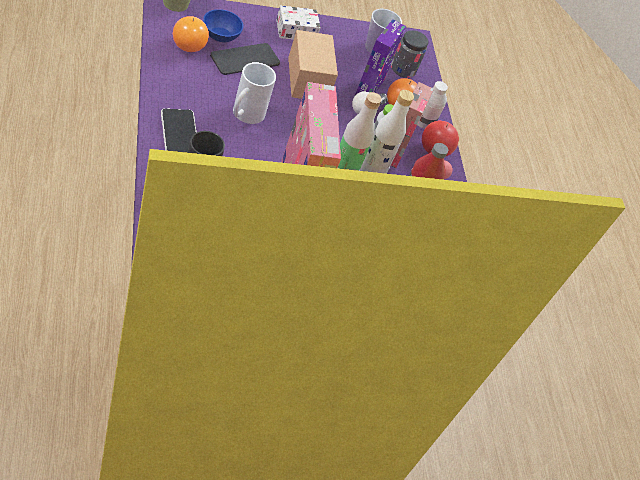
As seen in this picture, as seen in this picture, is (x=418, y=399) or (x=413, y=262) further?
(x=418, y=399)

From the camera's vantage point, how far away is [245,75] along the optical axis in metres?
1.92

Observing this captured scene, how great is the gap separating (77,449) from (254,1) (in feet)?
6.79

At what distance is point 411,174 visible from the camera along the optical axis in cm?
180.6

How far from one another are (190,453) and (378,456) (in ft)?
1.48

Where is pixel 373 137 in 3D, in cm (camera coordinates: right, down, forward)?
(10.9, -20.9, 181.8)

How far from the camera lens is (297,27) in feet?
6.99

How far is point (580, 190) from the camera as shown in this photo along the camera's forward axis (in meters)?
3.49

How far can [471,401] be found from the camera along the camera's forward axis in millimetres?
2767

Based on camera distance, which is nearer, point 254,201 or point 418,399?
point 254,201

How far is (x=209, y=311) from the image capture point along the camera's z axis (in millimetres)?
1562

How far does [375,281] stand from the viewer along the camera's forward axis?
1534mm

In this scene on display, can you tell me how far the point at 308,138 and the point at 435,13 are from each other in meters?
2.60

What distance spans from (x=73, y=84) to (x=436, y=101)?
162.0 centimetres

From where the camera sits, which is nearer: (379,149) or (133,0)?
(379,149)

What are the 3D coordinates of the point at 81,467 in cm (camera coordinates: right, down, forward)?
(-62.4, 59.5, 233.5)

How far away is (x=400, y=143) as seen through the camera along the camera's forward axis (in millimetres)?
1866

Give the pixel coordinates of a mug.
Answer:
[254,93]
